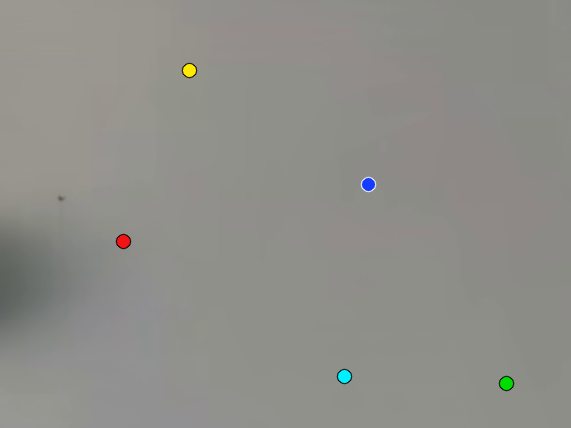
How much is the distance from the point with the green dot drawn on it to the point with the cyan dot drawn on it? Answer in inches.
2.6
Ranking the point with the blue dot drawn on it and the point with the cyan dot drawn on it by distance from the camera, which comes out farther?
point with the blue dot drawn on it
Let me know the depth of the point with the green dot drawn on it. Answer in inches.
18.6
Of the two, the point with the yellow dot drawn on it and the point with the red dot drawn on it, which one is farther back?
point with the yellow dot drawn on it
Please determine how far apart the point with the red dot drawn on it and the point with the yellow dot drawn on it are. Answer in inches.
5.5
